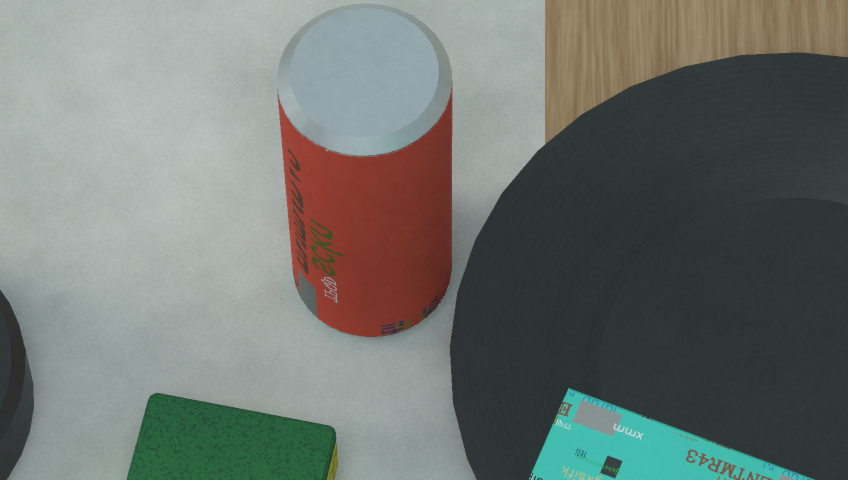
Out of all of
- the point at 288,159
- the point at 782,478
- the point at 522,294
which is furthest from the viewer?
the point at 522,294

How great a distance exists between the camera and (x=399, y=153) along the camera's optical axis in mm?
1041

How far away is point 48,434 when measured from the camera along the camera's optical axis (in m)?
1.14

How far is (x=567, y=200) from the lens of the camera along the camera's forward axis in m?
1.16

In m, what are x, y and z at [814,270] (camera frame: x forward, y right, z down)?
(1.159, 0.130, 0.010)

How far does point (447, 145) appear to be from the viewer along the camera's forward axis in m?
1.07

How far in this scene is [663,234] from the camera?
45.88 inches

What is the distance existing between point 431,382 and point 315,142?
13.6 cm

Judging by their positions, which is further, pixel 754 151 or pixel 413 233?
pixel 754 151

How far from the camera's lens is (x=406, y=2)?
1.21m

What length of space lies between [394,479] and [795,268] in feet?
0.50

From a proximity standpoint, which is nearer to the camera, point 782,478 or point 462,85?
point 782,478

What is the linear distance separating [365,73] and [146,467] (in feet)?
0.50

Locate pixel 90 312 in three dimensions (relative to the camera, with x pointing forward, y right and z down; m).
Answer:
(1.159, -0.111, 0.024)

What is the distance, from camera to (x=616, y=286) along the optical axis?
1.16 metres

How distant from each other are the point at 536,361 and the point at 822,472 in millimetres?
100

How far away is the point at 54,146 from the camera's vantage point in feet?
3.90
